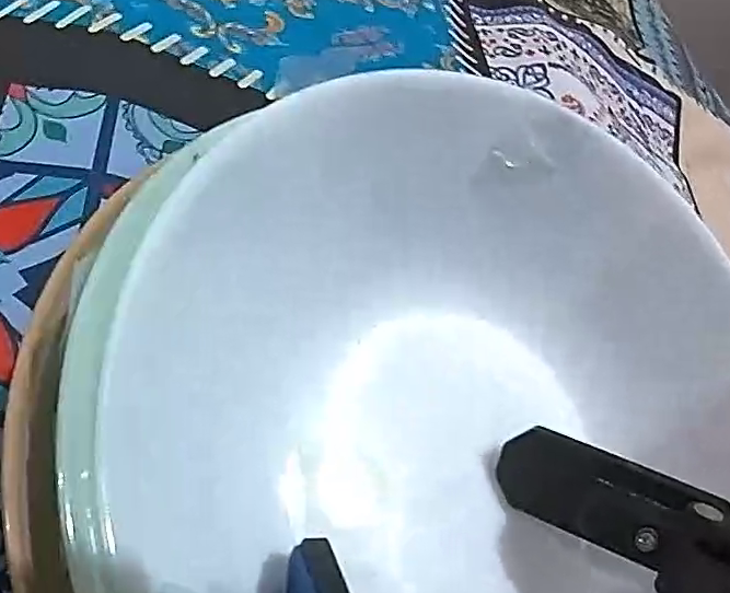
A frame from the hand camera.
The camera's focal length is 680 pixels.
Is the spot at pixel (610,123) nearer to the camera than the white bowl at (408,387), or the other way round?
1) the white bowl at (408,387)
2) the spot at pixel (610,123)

1

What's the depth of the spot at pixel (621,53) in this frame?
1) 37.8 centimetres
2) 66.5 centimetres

1

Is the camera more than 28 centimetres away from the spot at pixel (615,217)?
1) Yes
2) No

2

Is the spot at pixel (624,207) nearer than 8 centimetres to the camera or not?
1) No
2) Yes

1

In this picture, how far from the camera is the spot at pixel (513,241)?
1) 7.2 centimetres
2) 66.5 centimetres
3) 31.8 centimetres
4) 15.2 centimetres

4

